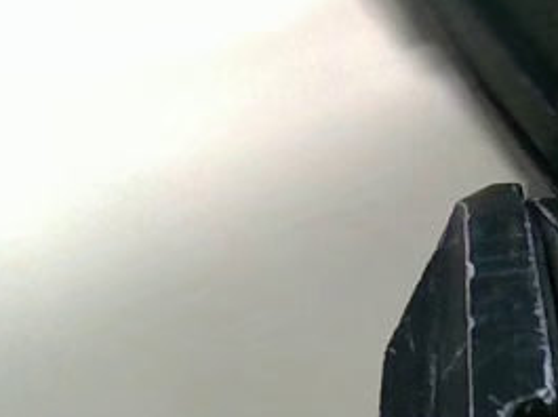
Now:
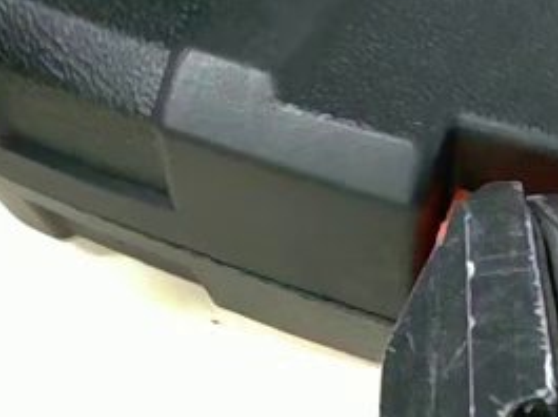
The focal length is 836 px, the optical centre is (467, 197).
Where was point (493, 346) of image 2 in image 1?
on the gripper
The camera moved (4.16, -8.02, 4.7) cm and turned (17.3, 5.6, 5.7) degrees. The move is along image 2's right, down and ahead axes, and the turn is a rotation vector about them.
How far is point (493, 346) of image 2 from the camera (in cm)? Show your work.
In image 1: it moves with the camera, so can't triangulate
Depth ≈ 6.7 cm
